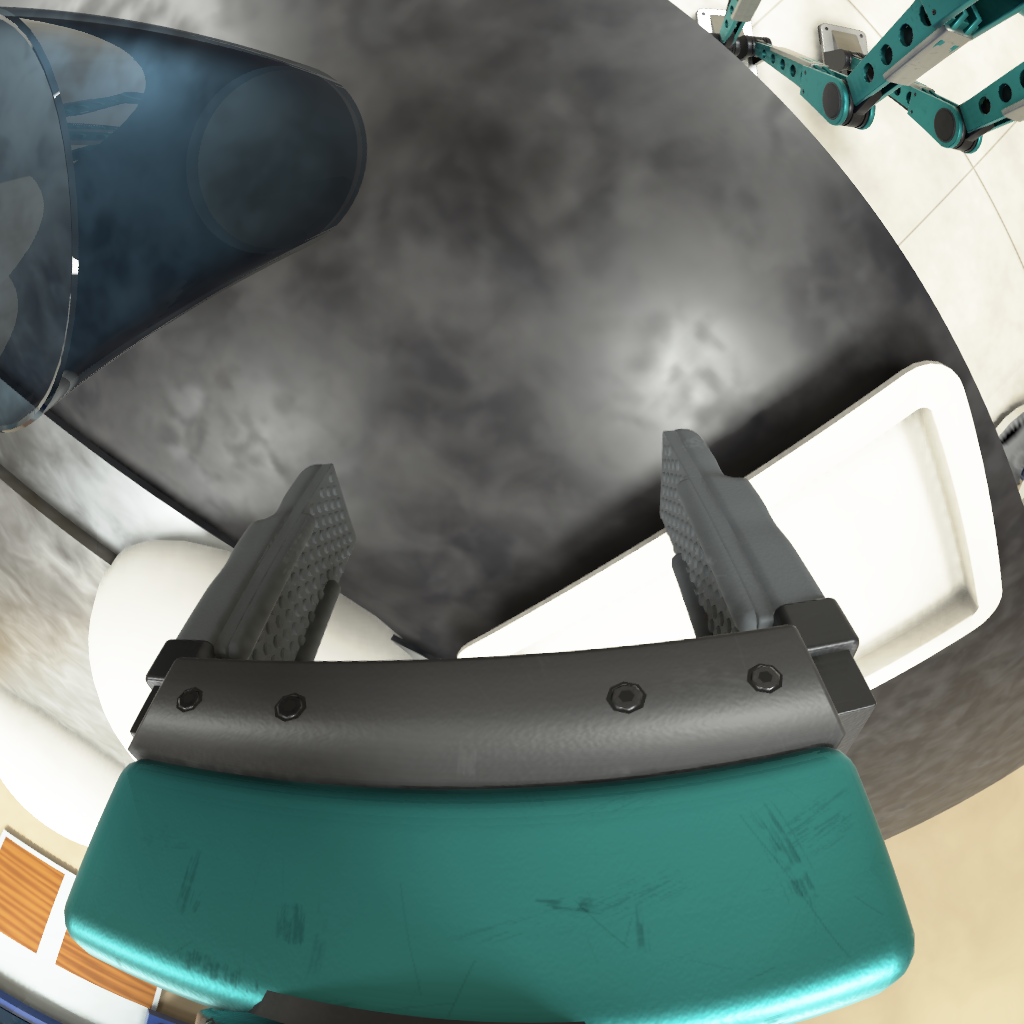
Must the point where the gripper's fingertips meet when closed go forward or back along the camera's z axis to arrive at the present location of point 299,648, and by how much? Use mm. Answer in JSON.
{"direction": "back", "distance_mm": 37}

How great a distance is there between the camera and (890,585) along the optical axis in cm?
30.8

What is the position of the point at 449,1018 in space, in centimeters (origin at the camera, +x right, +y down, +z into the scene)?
(-0.5, 4.3, 3.0)

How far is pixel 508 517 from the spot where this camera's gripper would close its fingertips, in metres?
0.15

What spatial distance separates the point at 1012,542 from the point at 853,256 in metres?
0.28

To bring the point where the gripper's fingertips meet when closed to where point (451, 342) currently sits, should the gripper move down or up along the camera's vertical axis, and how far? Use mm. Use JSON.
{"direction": "up", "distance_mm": 74}

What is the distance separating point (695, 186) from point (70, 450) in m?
0.43

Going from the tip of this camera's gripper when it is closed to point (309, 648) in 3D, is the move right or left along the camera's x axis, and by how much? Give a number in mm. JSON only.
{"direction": "left", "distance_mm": 45}

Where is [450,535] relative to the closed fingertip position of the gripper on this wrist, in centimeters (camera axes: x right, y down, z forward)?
(-3.3, 2.1, 16.5)

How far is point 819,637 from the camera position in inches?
2.81

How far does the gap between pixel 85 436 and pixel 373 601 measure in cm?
25.2

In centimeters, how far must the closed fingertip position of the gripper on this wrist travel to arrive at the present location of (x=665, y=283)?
13.7

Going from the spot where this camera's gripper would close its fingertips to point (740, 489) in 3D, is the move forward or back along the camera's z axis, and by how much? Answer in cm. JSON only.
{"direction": "back", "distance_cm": 4.2}

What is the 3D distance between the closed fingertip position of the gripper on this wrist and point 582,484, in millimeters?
142

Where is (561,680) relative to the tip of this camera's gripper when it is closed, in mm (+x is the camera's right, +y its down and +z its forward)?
(10, 28, -90)

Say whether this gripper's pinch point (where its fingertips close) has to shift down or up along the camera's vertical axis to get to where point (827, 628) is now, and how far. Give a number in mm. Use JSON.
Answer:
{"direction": "down", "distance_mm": 26}

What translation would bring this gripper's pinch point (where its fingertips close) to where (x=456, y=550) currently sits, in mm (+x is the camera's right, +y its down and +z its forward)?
(-31, 31, 172)

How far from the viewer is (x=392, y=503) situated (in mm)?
307

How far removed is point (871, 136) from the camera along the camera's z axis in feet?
2.52

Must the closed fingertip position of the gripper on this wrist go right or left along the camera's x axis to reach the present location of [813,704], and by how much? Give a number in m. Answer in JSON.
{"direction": "right", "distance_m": 0.040}
